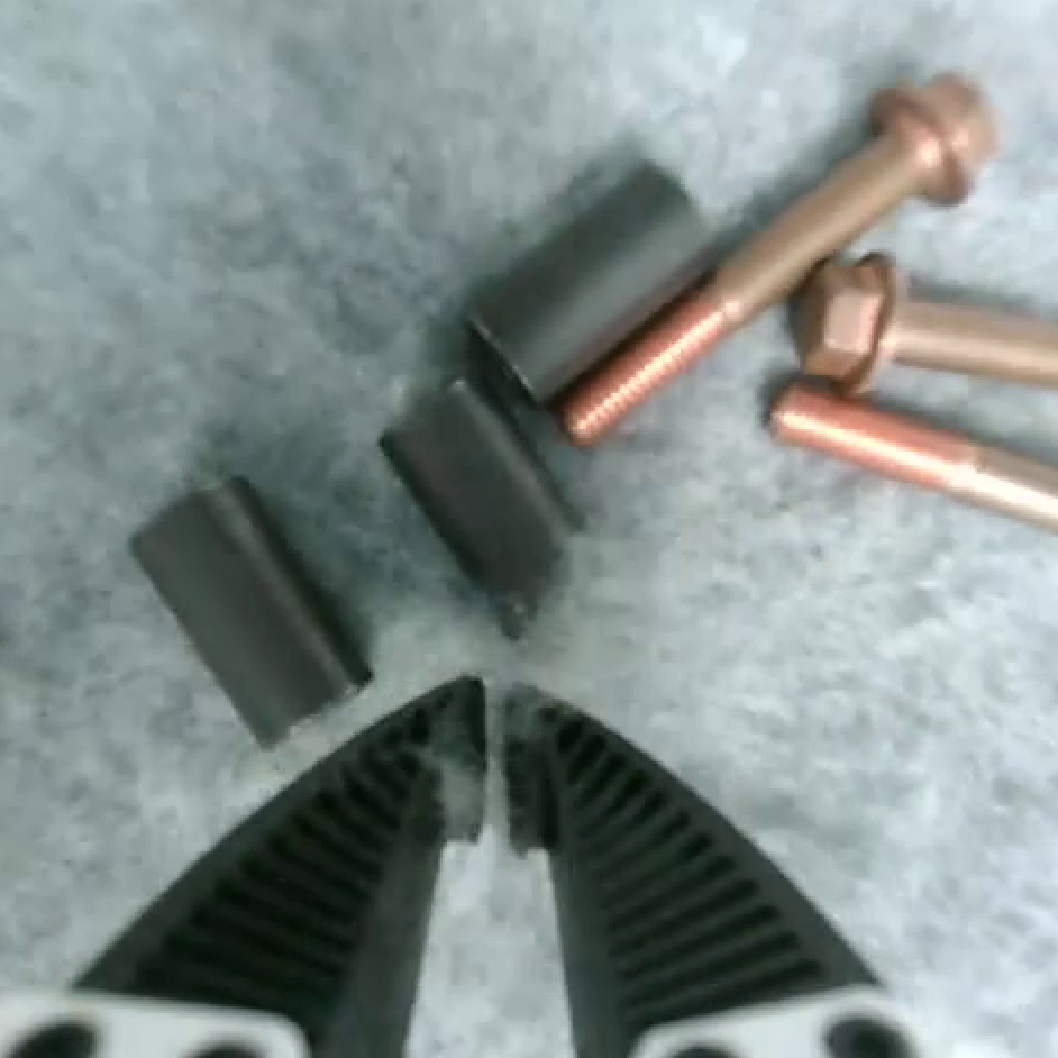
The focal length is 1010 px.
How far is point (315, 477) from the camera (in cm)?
14.9
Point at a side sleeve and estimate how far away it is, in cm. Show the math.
Pixel: (248, 607)
Opposite edges: (180, 498), (321, 709)
Span in the image = √((321 − 180)² + (709 − 498)²) = 254 px
Real span ≈ 3.4 cm
Distance = focal length × real span / span in the image = 1010 × 3.4 / 254 = 13.5 cm
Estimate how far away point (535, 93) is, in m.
0.154
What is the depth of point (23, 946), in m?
0.141
